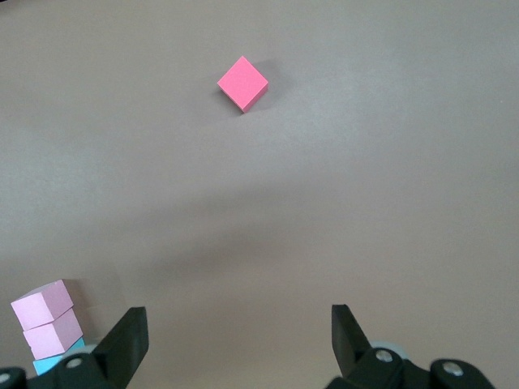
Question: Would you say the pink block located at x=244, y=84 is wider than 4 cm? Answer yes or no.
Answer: yes

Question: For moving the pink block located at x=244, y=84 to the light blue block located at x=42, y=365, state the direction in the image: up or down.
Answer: down

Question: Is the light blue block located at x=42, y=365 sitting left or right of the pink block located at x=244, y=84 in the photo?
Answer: left

